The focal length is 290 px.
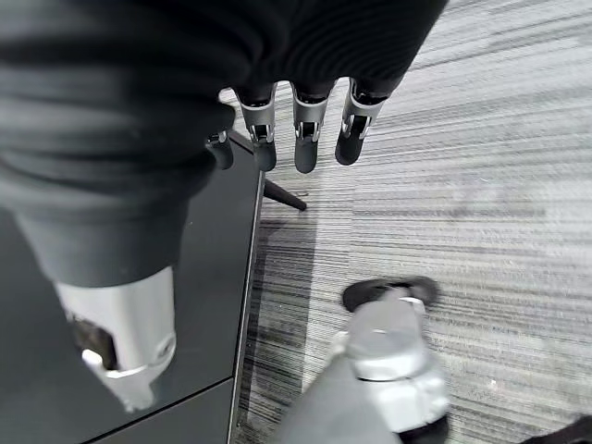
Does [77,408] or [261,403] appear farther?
[261,403]

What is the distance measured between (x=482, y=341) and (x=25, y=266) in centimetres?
67.3

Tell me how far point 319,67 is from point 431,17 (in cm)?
2.9

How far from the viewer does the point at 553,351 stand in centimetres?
48.3

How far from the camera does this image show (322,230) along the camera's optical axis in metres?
0.730

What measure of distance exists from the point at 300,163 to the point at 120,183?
0.478 ft

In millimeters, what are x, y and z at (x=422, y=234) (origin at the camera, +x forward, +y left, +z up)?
(606, -294, 4)

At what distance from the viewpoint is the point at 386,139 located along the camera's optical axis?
0.664m

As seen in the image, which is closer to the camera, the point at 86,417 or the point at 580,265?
the point at 86,417

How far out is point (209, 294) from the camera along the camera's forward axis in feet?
1.363

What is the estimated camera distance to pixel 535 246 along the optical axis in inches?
20.07

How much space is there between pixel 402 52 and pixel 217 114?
2.21 inches

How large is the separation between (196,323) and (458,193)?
541 millimetres

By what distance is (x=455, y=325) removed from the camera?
0.561 meters

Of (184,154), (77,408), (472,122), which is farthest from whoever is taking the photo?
(472,122)

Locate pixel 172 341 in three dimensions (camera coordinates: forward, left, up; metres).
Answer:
(0.085, 0.032, -0.031)

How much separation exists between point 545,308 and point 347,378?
1.549ft

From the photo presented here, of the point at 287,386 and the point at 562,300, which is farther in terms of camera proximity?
the point at 287,386

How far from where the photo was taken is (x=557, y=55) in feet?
1.686

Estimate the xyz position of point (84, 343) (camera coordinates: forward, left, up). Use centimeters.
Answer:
(7.1, 4.8, -2.6)

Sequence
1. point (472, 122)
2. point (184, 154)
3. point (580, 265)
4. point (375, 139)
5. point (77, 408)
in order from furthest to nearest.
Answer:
point (375, 139)
point (472, 122)
point (580, 265)
point (77, 408)
point (184, 154)

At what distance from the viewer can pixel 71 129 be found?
0.047 m

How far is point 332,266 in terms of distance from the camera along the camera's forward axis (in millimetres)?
704
